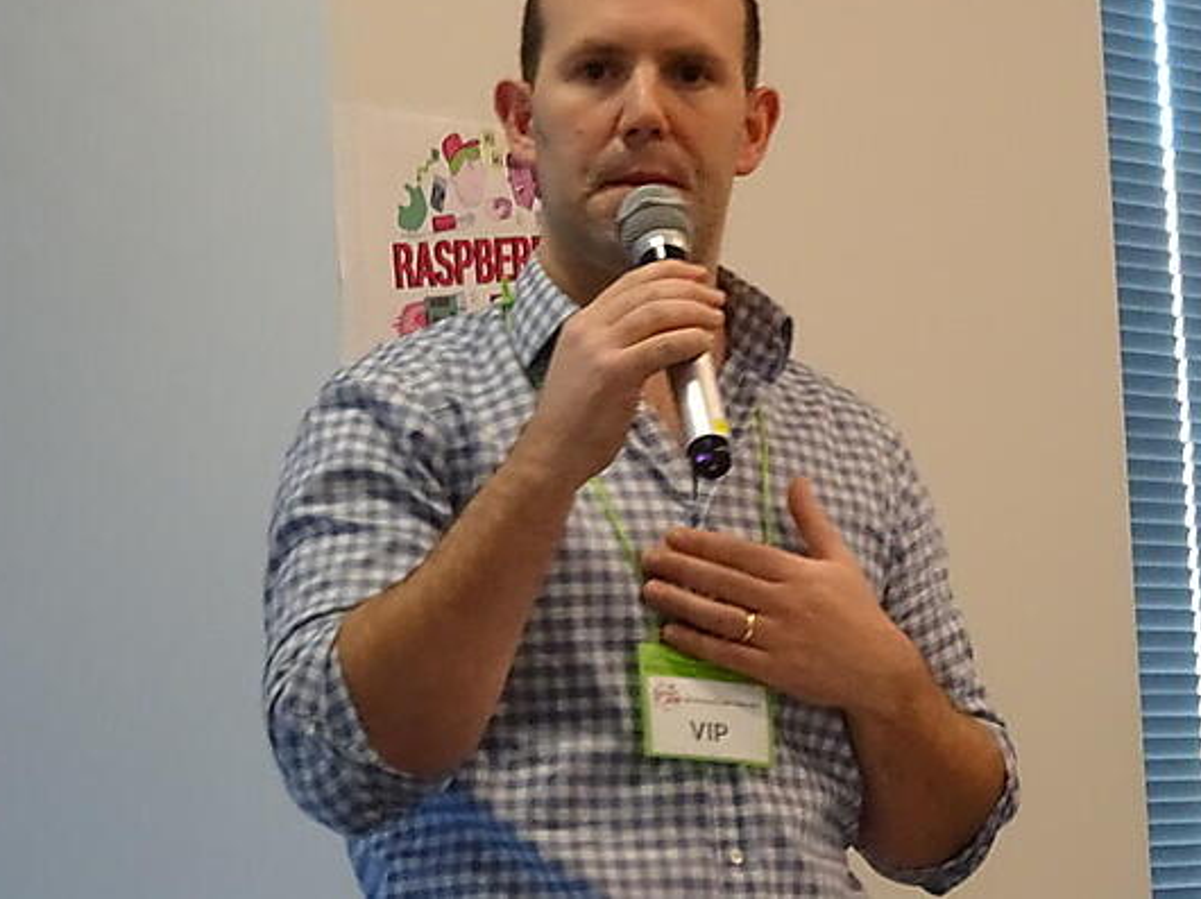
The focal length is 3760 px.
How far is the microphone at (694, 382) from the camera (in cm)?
250.0
